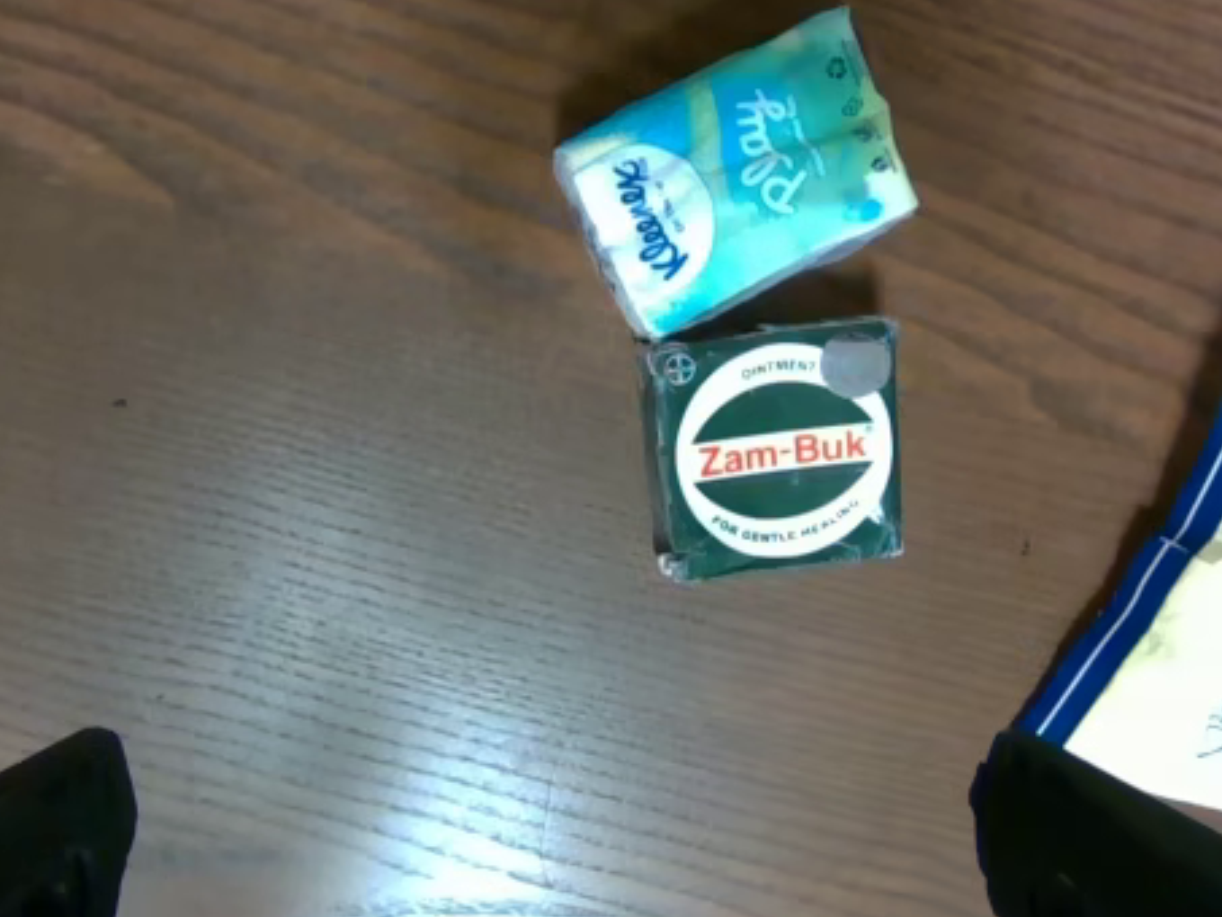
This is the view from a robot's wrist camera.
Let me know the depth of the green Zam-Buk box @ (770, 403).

approximately 8.7 inches

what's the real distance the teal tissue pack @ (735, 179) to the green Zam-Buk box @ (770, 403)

approximately 2.2 inches

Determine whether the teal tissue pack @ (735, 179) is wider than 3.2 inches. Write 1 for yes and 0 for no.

0

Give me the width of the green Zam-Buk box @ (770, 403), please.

approximately 2.5 inches

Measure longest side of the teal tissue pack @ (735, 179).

approximately 3.0 inches

